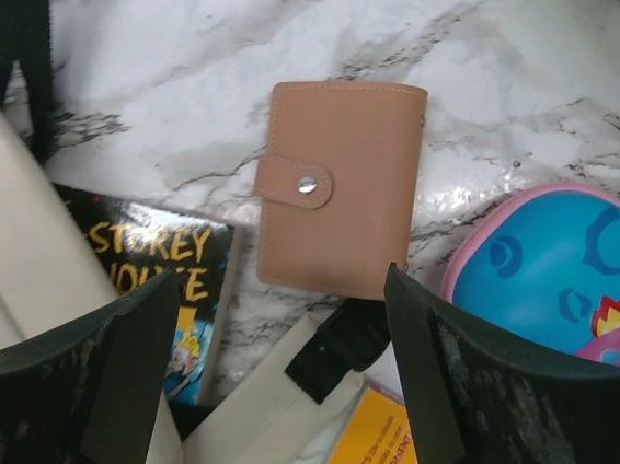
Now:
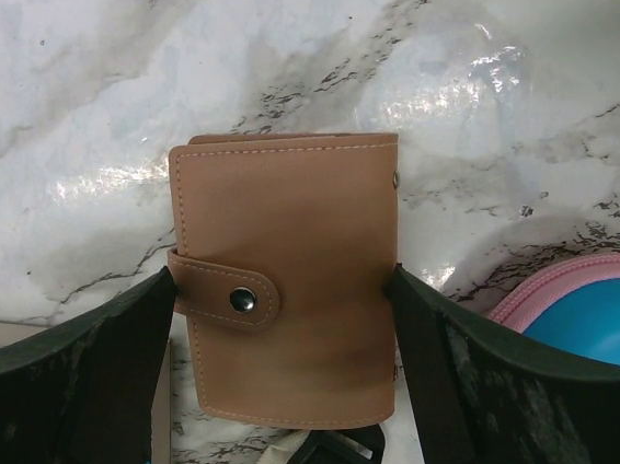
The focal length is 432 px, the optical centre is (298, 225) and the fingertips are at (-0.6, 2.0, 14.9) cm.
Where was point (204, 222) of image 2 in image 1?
[288, 132]
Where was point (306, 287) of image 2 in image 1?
[355, 181]
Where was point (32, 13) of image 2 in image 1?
out of view
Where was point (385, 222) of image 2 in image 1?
[411, 145]
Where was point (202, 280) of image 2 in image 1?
[279, 169]
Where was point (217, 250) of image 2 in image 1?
[294, 150]
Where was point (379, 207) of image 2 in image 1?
[408, 134]
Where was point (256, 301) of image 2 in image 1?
[316, 186]
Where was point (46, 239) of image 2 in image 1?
[176, 142]
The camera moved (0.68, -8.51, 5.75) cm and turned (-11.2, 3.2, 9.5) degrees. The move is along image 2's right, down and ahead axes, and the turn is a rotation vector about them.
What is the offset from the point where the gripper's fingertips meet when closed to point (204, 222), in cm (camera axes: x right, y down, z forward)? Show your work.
In image 1: (288, 132)
Lens distortion: small
With the camera's turn undone = (288, 132) rotated by (11.2, -3.2, -9.5) degrees = (239, 44)
Parallax in y = 44 − 222 = -178 px
Pixels from centre = 44 − 225 = -181 px
Depth = (focal length × move down − pixels from centre × move ahead) ÷ parallax = (432 × (-8.51) − (-181) × 5.75) ÷ (-178) = (-3676.32 − (-1040.75)) ÷ (-178) = -2635.57 ÷ (-178) = 14.8 cm
Right of the camera = (x − centre x) × depth ÷ focal length = (204 − 298) × 14.8 ÷ 432 = -3.2 cm
Down from the camera = (y − centre y) × depth ÷ focal length = (222 − 225) × 14.8 ÷ 432 = -0.1 cm
From the fingertips = (right, down, depth) − fingertips = (-3.2, -0.1, 14.8) − (-0.6, 2.0, 14.9) = (-2.6, -2.1, -0.1) cm
Between the fingers? no
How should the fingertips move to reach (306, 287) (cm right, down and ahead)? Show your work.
In image 1: (355, 181)
Lens distortion: small
With the camera's turn undone = (355, 181) rotated by (11.2, -3.2, -9.5) degrees = (317, 86)
Parallax in y = 86 − 287 = -201 px
Pixels from centre = 86 − 225 = -139 px
Depth = (focal length × move down − pixels from centre × move ahead) ÷ parallax = (432 × (-8.51) − (-139) × 5.75) ÷ (-201) = (-3676.32 − (-799.25)) ÷ (-201) = -2877.07 ÷ (-201) = 14.3 cm
Right of the camera = (x − centre x) × depth ÷ focal length = (306 − 298) × 14.3 ÷ 432 = 0.3 cm
Down from the camera = (y − centre y) × depth ÷ focal length = (287 − 225) × 14.3 ÷ 432 = 2.1 cm
From the fingertips = (right, down, depth) − fingertips = (0.3, 2.1, 14.3) − (-0.6, 2.0, 14.9) = (0.9, 0.1, -0.6) cm
Between the fingers? yes
